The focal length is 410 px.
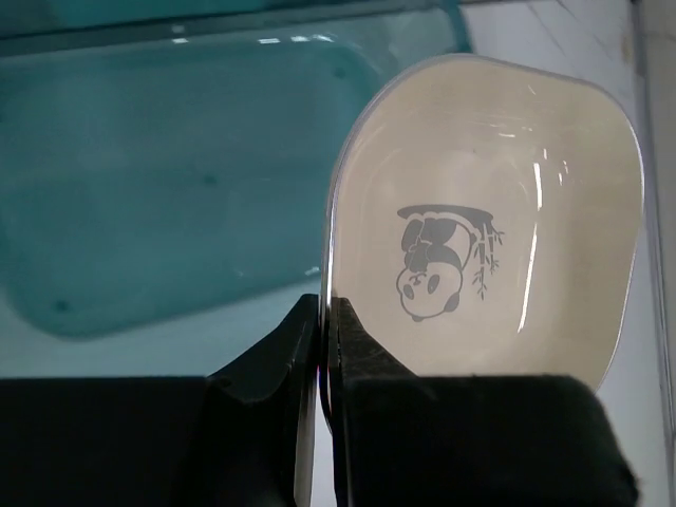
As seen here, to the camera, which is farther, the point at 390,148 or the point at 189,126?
the point at 189,126

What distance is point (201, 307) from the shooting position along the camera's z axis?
0.317m

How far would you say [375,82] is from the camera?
1.115 feet

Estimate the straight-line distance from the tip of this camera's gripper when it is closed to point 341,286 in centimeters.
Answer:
3.5

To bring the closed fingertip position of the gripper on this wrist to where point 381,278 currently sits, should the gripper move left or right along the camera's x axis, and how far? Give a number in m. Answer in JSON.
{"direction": "right", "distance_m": 0.024}

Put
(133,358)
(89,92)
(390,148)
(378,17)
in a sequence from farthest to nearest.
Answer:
1. (378,17)
2. (133,358)
3. (89,92)
4. (390,148)

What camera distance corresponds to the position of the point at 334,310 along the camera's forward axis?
0.127 m

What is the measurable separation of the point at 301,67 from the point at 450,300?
0.226m

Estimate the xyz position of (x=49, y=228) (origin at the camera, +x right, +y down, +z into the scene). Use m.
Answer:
(-0.199, -0.021, 0.279)

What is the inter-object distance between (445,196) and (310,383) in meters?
0.118

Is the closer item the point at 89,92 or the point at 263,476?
the point at 263,476

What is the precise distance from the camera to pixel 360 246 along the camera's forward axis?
18.4 centimetres

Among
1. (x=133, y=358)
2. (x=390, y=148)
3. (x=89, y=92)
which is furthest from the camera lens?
(x=133, y=358)

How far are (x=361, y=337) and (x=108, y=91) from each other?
279mm

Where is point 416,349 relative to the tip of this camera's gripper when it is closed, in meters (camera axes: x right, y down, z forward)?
(0.042, 0.026, 0.045)

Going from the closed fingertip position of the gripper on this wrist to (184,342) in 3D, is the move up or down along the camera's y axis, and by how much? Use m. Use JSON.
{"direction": "down", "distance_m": 0.048}

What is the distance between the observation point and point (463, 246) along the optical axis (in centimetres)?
19.3

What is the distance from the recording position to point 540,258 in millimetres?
205

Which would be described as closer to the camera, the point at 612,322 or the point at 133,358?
the point at 612,322

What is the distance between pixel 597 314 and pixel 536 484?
21.3cm

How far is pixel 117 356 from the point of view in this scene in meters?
0.303

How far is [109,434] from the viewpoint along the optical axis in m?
0.030

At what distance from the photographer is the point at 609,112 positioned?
186 mm

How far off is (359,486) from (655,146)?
56.1 centimetres

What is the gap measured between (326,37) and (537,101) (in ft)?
0.663

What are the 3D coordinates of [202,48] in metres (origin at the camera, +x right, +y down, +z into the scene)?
(-0.100, -0.153, 0.296)

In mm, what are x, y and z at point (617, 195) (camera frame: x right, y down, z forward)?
(133, -31, 197)
